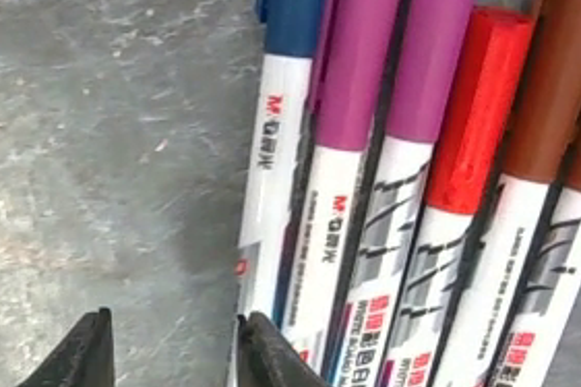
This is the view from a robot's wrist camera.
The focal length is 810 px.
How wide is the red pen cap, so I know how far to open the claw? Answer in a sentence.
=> That'd be about 1.1 cm.
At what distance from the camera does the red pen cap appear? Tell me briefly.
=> 15.4 cm.
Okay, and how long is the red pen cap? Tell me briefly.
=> Probably 4.1 cm.
